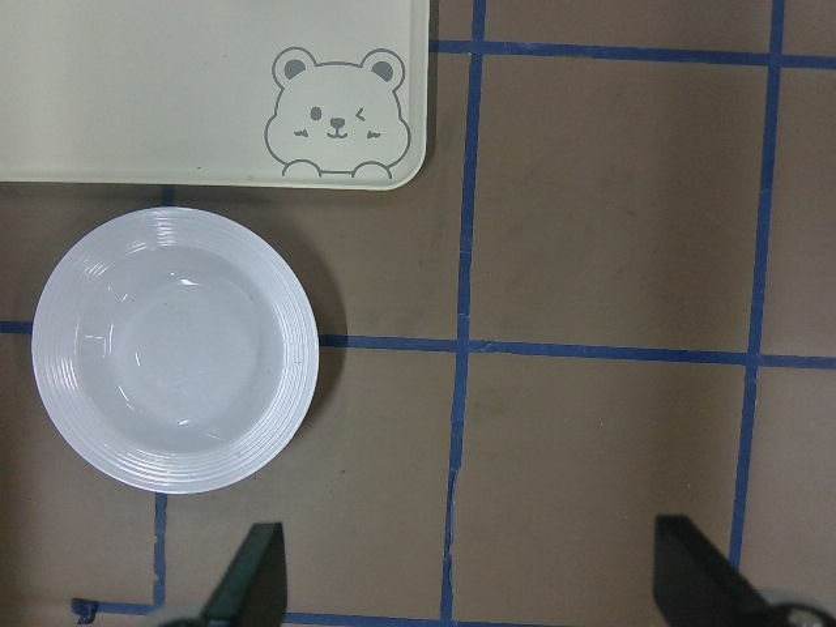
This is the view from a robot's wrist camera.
[request] Robot, how far are your fingertips from the tray at 190,92? Answer in a sentence.
[reply] That's about 44.7 cm.
[request] To get my fingers lined up with the plate at 175,345, which way and how far do I move sideways? Tell me briefly.
[reply] Probably 21.3 cm to the left.
